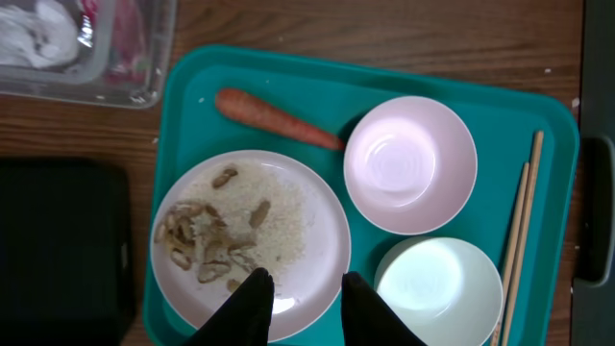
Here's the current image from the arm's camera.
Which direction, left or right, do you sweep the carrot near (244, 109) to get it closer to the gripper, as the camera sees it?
Right
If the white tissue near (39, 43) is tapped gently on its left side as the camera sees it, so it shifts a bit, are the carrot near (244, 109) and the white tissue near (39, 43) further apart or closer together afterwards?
Closer together
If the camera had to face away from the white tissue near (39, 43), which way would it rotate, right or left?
Right
